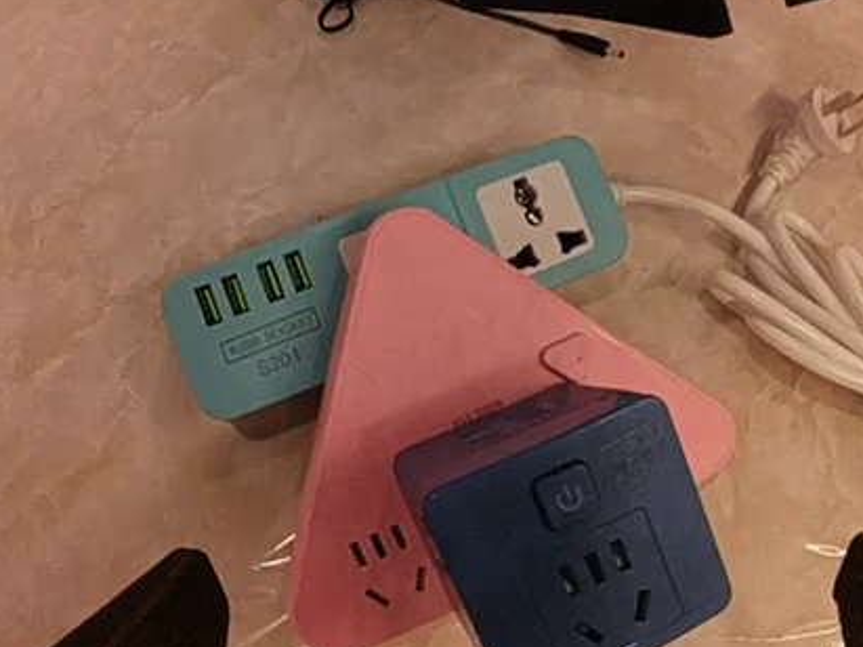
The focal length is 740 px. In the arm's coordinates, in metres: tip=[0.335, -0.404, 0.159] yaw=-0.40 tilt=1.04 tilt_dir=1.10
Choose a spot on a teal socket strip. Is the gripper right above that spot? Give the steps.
Teal socket strip: at (278, 328)
Spot straight below the gripper: (495, 613)
Gap right in the image ≈ -0.065 m
Gap up in the image ≈ 0.087 m
Image right, in the arm's axes = (cos(yaw), sin(yaw)) = (cos(-0.40), sin(-0.40)) = (0.921, -0.389)
Image up, in the arm's axes = (-sin(yaw), cos(yaw)) = (0.389, 0.921)
Move = gap right × image right + gap up × image up = -0.065 × (0.921, -0.389) + 0.087 × (0.389, 0.921) = (-0.026, 0.105) m
Goal = tip + move = (0.335, -0.404) + (-0.026, 0.105) = (0.309, -0.299) m
Length of the move = √((-0.026)² + 0.105²) = 0.108 m
Lined up (within 0.02 m)? 0.108 ≥ 0.02, so no
